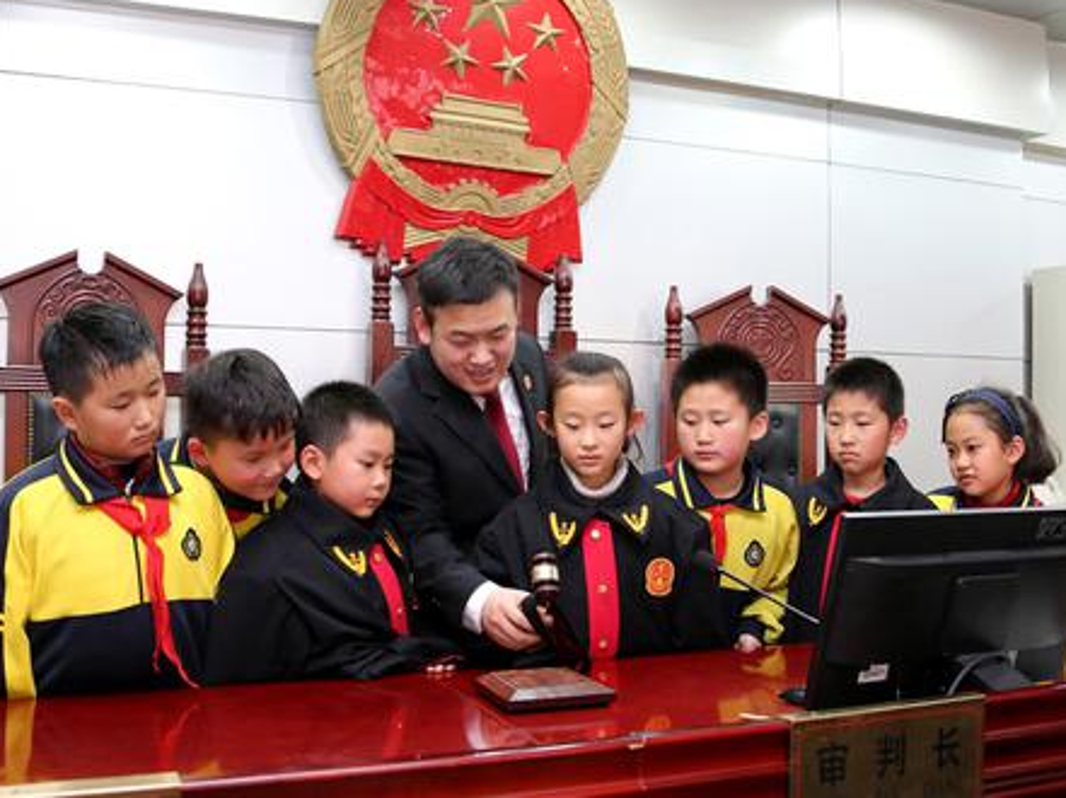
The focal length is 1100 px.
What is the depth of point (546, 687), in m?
1.411
